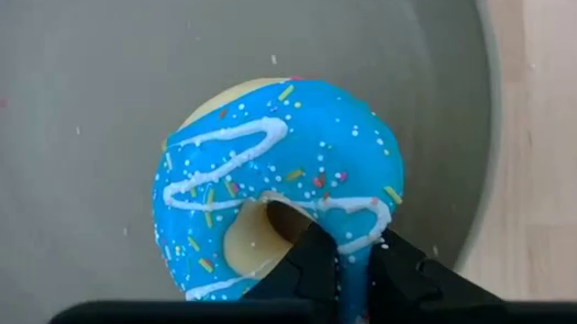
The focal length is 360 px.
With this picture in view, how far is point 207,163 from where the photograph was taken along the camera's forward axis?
0.092m

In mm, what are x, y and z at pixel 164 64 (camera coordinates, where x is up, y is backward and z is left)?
(33, -123, 42)

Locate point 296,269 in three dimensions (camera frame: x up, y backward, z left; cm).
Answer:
(-2.1, -7.0, -0.2)

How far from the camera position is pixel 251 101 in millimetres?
88

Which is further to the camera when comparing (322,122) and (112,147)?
(112,147)

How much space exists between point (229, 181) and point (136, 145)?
54mm

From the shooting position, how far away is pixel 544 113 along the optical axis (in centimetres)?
11.0

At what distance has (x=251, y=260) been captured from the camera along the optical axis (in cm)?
10.1

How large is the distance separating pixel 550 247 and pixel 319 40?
104 mm

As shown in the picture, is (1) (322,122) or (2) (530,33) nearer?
(1) (322,122)

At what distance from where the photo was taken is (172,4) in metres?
0.120

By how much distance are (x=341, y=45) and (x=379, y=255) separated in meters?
0.067

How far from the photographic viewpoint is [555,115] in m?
0.109

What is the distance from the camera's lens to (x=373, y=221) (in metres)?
0.081

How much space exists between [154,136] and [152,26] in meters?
0.037

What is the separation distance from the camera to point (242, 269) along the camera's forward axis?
10.0 centimetres

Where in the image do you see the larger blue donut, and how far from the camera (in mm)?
(281, 187), 86 mm

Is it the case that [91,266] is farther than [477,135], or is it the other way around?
[91,266]
